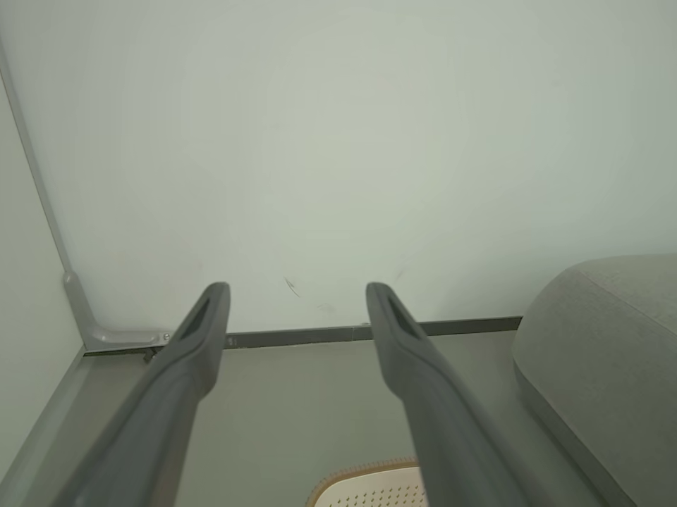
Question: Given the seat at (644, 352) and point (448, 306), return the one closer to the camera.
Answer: The seat at (644, 352)

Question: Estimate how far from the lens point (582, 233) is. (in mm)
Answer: Approx. 909mm

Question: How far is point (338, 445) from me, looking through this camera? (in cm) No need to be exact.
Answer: Approx. 65cm

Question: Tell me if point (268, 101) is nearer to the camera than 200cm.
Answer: Yes

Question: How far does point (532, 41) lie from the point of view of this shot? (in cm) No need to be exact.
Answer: Approx. 69cm

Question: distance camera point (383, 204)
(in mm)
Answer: Approx. 789mm

